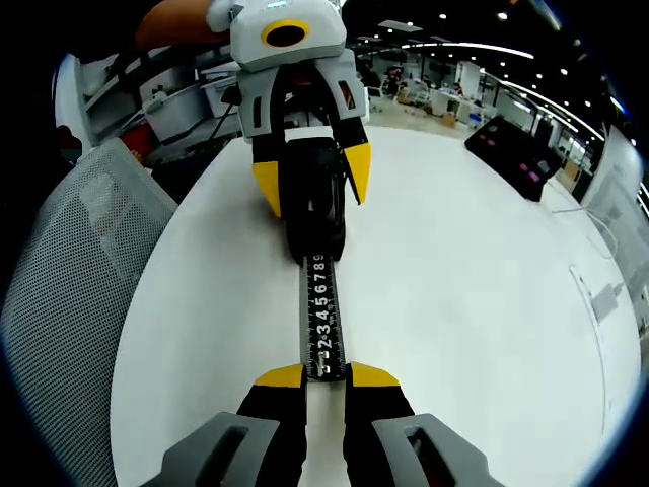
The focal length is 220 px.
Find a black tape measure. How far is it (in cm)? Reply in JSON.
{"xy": [322, 347], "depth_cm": 12.3}
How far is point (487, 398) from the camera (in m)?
0.10
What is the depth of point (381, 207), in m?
0.22
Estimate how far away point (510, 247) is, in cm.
18.8
